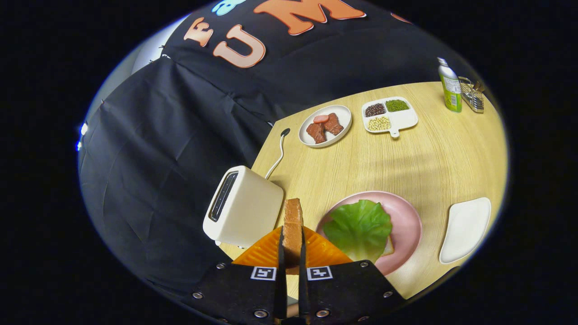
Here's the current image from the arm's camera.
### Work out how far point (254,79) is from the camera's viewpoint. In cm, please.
About 72.8 centimetres.

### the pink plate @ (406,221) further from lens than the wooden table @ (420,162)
No.

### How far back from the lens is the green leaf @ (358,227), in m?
About 0.227 metres.

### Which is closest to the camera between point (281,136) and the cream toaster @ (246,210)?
The cream toaster @ (246,210).

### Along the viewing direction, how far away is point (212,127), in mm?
About 905 millimetres.

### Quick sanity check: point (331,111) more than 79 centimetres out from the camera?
No.

